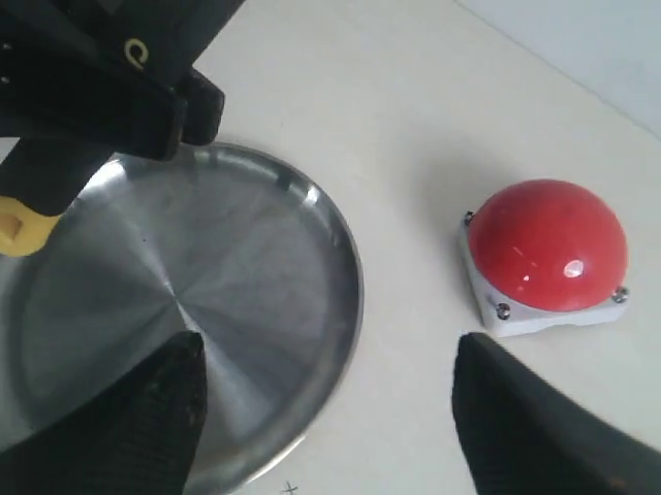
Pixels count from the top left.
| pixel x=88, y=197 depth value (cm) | 39.8 |
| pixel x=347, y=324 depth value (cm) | 33.5 |
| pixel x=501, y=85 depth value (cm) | 45.8 |
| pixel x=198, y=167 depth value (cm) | 41.0 |
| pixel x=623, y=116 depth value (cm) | 43.4 |
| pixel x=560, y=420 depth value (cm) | 8.1 |
